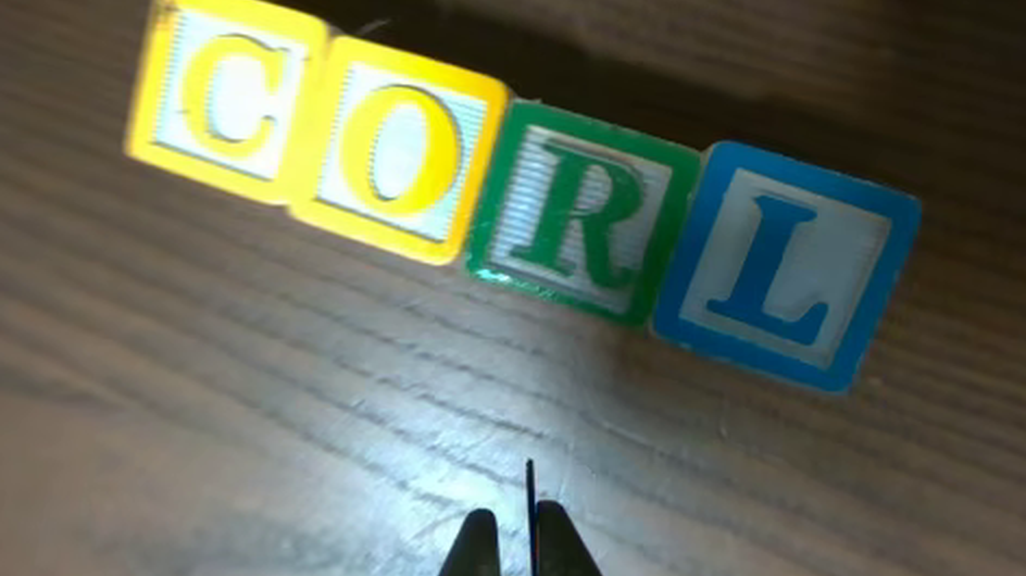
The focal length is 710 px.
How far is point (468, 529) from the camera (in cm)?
8.7
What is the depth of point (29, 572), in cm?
16.8
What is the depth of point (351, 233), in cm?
11.0
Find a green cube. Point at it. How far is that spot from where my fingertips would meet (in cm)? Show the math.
Where the fingertips would meet: at (495, 569), depth ≈ 9.5 cm
Green cube: at (587, 181), depth ≈ 10.2 cm
Ahead = object depth − fingertip depth = 10.2 − 9.5 = 0.7 cm
Right of the fingertips ≈ 1.3 cm
Down from the fingertips ≈ -5.3 cm
Distance = √(ahead² + right² + down²) = √(0.7² + 1.3² + (-5.3)²) = 5.5 cm
